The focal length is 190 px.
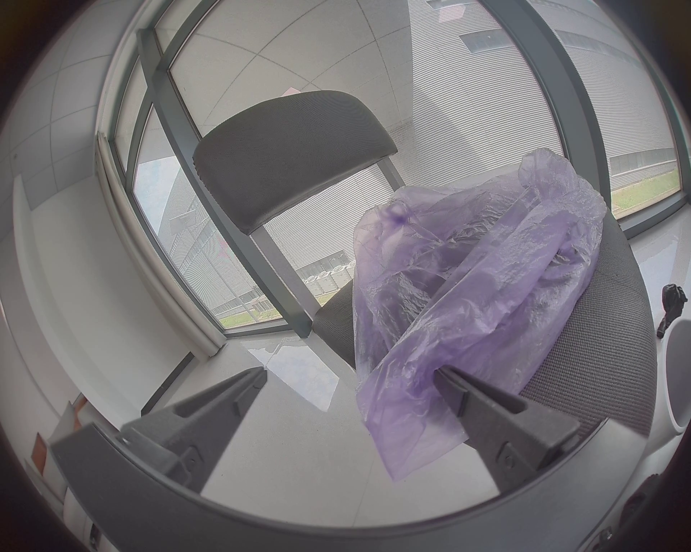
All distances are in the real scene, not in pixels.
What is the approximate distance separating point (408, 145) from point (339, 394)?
36.59 inches

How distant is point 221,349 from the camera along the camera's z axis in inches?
60.90

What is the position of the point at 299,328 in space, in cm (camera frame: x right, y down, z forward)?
(-26.9, 30.2, 104.6)

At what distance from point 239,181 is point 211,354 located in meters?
1.92

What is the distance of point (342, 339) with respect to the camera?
217 mm

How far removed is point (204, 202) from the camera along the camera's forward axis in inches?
29.46

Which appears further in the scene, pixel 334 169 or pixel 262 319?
pixel 262 319

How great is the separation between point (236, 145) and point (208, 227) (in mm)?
1166

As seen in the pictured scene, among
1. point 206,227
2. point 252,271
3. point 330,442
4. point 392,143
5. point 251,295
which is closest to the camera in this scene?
point 392,143

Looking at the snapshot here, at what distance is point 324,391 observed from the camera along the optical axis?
2.168 feet

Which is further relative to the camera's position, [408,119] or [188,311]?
[188,311]

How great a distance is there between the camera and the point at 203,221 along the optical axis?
1.06 meters

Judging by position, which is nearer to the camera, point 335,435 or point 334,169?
point 334,169

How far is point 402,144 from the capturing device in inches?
21.88

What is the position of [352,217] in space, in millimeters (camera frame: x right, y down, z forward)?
(27, -249, 763)

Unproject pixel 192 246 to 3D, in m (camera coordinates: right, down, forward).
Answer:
(-1.263, -0.245, 1.253)

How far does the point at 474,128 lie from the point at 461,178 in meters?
0.18

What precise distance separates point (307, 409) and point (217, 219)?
0.94 metres

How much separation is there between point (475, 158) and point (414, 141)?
0.22m

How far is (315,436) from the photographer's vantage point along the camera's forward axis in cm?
50.5

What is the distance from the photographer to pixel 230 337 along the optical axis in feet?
5.48

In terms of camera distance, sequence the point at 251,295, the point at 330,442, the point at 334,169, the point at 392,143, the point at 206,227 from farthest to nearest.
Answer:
the point at 251,295, the point at 206,227, the point at 330,442, the point at 392,143, the point at 334,169

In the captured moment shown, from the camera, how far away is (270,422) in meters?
0.63
